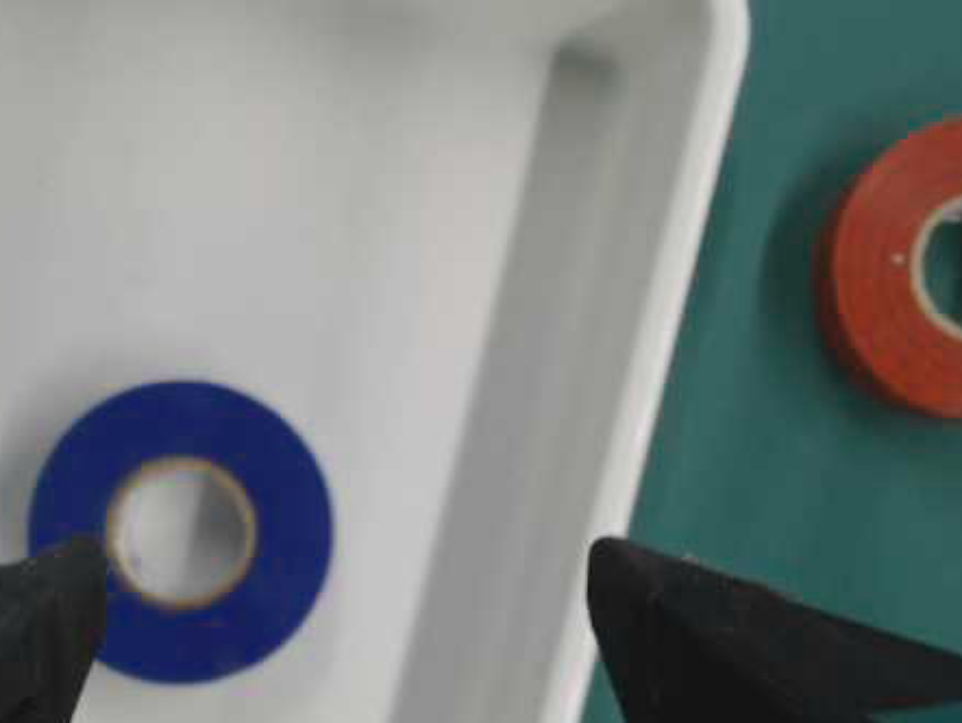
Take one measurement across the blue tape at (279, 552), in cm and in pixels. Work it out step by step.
Physical span ≈ 7.4 cm
Edges: (105, 401), (271, 654)
Span in the image = √((271 − 105)² + (654 − 401)²) = 303 px
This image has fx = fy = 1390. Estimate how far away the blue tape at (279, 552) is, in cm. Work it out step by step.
Distance = focal length × physical span / span in the image = 1390 × 7.4 / 303 = 33.9 cm
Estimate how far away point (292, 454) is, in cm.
33.8
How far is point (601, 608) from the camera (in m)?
0.16
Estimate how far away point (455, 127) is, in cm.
35.9
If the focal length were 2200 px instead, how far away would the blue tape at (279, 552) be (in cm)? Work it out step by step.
Distance = focal length × physical span / span in the image = 2200 × 7.4 / 303 = 53.7 cm
